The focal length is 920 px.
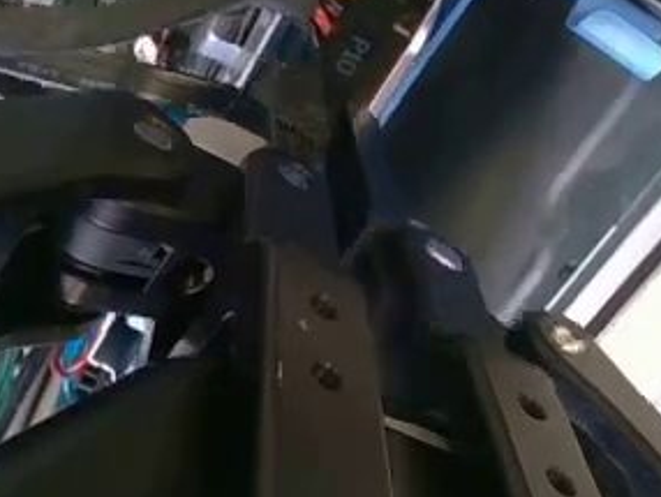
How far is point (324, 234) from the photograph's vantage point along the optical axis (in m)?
0.110

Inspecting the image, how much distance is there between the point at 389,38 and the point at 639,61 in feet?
0.132

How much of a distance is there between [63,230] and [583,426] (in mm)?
64

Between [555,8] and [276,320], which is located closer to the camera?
[276,320]

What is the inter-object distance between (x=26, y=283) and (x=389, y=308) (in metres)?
0.044

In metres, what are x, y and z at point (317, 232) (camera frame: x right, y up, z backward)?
(-0.002, 0.002, -0.110)

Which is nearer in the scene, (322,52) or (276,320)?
(276,320)

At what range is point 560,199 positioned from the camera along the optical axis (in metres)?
0.193

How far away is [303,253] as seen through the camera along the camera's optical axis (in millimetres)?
100

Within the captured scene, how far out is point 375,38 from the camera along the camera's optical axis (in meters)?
0.153

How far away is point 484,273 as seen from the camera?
20.5cm

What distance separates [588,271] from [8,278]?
10.4cm

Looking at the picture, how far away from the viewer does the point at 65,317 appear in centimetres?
10.2

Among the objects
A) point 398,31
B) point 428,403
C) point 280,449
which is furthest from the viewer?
point 398,31

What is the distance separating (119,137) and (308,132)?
0.039 meters

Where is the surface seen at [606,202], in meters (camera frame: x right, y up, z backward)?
(0.052, 0.009, -0.174)

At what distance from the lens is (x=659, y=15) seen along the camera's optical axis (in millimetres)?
148

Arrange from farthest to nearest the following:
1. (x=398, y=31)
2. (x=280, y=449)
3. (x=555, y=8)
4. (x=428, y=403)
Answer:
(x=555, y=8) > (x=398, y=31) > (x=428, y=403) > (x=280, y=449)

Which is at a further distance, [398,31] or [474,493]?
[398,31]

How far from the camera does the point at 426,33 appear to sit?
0.157 meters

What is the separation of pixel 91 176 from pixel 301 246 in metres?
0.024

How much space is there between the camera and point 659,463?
104 mm

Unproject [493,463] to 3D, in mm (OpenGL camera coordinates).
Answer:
(15, -19, -86)
